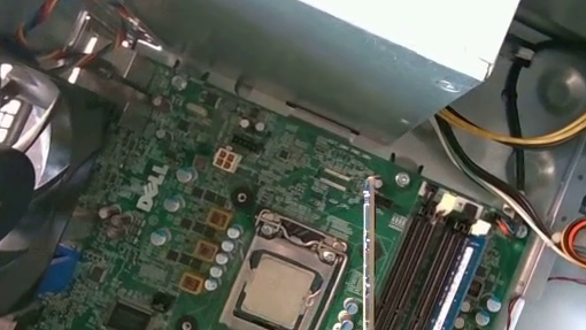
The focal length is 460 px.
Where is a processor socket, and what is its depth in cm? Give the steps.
Pixel: (288, 277)
Edge pixels: (239, 272), (328, 305)
Size in the image = √((328 − 239)² + (305 − 272)²) = 95 px
Actual size ≈ 5.1 cm
Depth = focal length × actual size / size in the image = 460 × 5.1 / 95 = 24.7 cm
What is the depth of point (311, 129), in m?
0.251
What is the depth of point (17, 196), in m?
0.155
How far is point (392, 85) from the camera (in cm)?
14.5
